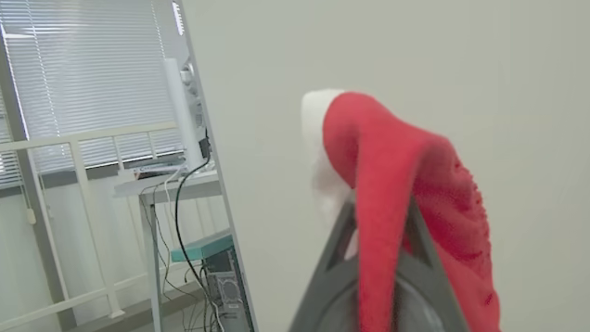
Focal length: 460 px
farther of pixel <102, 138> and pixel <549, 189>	Pixel <102, 138>
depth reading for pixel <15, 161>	226 cm
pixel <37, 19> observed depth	232 cm
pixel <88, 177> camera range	240 cm
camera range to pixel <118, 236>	247 cm
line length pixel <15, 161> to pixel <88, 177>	30 cm
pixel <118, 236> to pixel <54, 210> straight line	31 cm
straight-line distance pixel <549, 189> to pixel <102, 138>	228 cm
